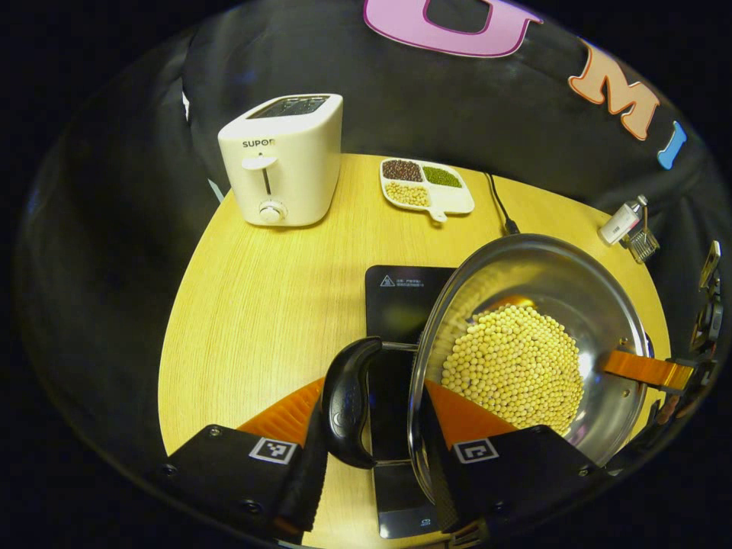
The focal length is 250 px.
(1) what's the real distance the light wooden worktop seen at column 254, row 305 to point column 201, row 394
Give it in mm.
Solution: 129 millimeters
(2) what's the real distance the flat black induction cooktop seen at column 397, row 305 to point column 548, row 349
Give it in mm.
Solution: 168 millimeters
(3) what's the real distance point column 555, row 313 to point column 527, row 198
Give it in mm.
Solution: 349 millimeters
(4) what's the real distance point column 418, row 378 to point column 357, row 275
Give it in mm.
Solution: 175 millimeters
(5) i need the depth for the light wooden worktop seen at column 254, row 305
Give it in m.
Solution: 0.242 meters
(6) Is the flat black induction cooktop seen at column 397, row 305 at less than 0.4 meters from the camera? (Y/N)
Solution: Y
